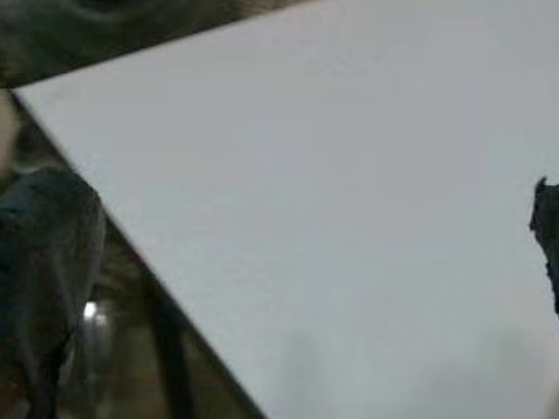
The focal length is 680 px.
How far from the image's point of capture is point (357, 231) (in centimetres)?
32.9

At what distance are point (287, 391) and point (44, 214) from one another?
19.0 cm

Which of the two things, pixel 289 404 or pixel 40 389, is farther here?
pixel 289 404

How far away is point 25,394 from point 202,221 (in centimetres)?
27.2

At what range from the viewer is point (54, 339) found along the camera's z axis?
0.081 m

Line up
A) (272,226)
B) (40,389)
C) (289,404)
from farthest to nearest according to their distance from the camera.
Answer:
(272,226) > (289,404) > (40,389)

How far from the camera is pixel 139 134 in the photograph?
422 millimetres

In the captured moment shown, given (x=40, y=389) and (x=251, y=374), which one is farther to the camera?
(x=251, y=374)

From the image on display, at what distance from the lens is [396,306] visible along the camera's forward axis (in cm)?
28.7

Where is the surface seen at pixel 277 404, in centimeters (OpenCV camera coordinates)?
(-0.1, 7.2, 25.5)

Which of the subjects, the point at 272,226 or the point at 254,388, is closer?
the point at 254,388

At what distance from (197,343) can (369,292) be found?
7.6 centimetres

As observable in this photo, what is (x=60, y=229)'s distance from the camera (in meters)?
0.086

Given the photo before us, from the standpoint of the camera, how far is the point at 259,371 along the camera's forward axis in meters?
0.268

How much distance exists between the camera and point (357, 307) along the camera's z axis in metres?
0.289

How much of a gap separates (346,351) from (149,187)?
0.515 feet

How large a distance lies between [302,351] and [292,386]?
0.054 ft

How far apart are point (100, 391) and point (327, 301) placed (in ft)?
2.609

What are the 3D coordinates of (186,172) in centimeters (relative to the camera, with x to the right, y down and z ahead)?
(-5.3, -2.1, 38.2)

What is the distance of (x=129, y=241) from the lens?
0.341 m

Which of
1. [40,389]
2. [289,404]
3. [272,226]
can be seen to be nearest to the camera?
[40,389]

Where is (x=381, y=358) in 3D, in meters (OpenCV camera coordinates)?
(0.039, 0.057, 0.267)

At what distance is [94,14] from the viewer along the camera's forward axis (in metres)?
0.791
